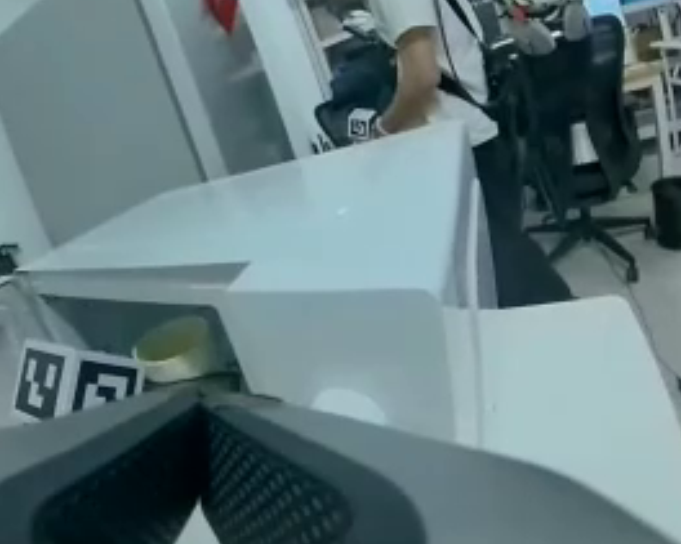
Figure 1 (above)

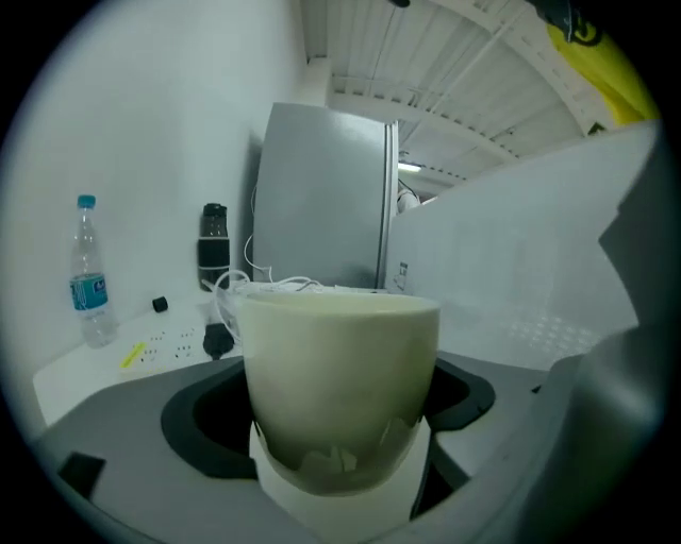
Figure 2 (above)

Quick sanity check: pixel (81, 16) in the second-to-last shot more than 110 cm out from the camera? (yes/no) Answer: no
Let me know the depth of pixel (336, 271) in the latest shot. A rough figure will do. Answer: 62 cm
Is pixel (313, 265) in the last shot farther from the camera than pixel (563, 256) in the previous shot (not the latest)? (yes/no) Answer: no
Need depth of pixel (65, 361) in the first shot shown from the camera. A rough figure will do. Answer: 24 cm
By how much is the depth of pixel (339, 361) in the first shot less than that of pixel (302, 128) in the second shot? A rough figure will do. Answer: 31 cm
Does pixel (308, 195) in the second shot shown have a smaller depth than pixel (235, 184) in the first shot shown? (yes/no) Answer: no
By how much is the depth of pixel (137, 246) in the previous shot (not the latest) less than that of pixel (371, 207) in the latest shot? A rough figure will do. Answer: 31 cm
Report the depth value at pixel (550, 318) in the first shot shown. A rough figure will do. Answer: 46 cm
